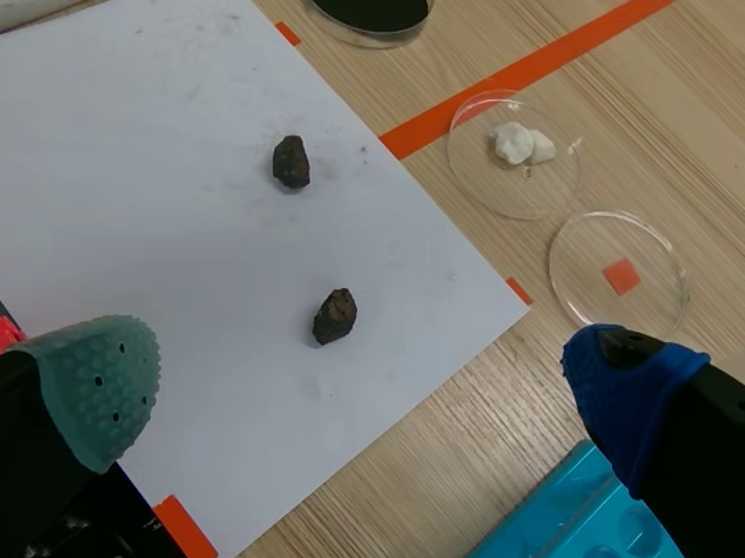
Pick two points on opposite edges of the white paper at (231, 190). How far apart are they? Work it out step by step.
Real size ≈ 19.4 cm
Endpoints: (75, 321), (341, 100)
Size in the image = √((341 - 75)² + (321 - 100)²) = 346 px
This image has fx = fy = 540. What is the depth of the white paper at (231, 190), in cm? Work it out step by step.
Depth = focal length × real size / size in the image = 540 × 19.4 / 346 = 30.3 cm
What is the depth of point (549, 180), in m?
0.346
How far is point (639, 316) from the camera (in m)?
0.326
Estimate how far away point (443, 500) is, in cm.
26.5
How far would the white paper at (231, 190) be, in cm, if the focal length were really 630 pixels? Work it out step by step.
Depth = focal length × real size / size in the image = 630 × 19.4 / 346 = 35.3 cm
